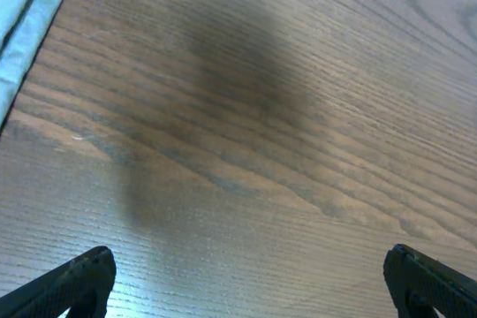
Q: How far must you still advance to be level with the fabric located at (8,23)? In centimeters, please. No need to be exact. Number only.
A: 12
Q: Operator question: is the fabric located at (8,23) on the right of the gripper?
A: no
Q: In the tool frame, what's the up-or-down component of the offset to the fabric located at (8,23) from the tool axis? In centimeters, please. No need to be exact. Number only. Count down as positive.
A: -7
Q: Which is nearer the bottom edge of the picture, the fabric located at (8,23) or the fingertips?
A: the fingertips
